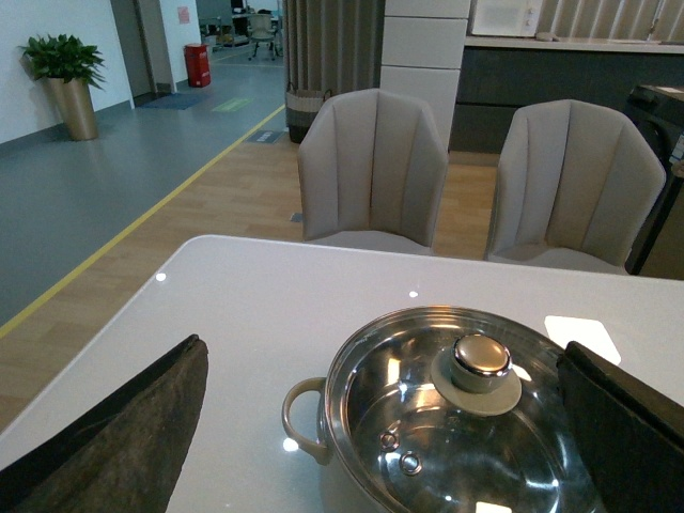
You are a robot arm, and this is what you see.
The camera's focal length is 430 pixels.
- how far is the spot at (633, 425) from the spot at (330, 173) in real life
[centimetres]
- Roughly 139.9 centimeters.
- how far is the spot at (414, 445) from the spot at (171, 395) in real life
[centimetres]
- Roughly 36.2 centimeters.
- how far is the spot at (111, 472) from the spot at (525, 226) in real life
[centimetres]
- Roughly 148.9 centimeters.
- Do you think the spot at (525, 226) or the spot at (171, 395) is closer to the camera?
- The spot at (171, 395).
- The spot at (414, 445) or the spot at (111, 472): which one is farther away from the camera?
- The spot at (414, 445).
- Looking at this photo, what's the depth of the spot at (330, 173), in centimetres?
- Roughly 143.5 centimeters.
